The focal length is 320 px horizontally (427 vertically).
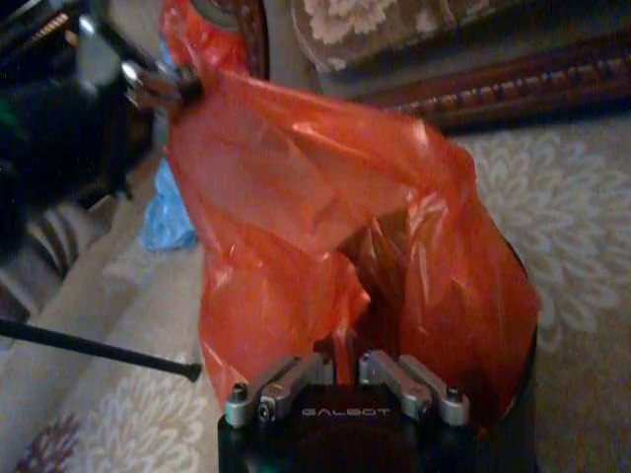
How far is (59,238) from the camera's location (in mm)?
1389

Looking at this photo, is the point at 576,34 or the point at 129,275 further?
the point at 129,275

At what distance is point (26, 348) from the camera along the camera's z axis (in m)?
1.17

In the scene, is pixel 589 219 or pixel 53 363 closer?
pixel 589 219

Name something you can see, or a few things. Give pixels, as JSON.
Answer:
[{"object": "garbage bag", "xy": [326, 208]}, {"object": "black trash bin", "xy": [528, 395]}]

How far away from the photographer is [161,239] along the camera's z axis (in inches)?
43.09

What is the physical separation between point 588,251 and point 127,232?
60.85 inches

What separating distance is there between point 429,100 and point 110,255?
51.29 inches

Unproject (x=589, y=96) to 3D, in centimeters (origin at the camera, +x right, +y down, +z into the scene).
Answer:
(49.5, -20.1, 58.5)

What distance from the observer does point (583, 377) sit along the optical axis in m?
0.43

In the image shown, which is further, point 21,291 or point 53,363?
point 21,291

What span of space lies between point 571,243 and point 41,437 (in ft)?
4.11

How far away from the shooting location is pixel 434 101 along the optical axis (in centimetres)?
71.5

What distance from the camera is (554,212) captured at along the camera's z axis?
1.938ft

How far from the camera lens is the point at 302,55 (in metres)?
0.78

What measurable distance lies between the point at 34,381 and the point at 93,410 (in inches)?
15.30

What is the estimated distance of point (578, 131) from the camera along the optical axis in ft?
2.19

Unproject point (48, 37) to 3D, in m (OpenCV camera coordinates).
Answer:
(-1.375, -0.780, 1.620)
